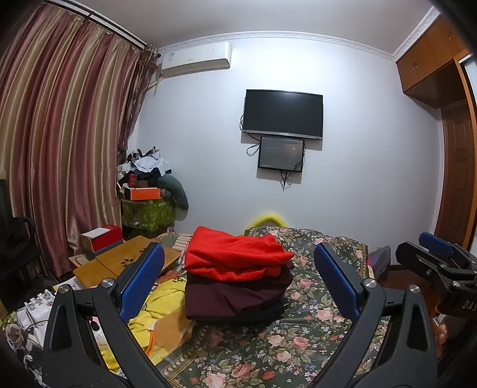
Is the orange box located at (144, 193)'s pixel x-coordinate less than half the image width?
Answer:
yes
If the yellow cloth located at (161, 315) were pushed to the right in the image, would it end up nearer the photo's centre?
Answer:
yes
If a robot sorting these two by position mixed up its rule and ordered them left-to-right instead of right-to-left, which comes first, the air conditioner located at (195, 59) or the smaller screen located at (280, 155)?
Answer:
the air conditioner
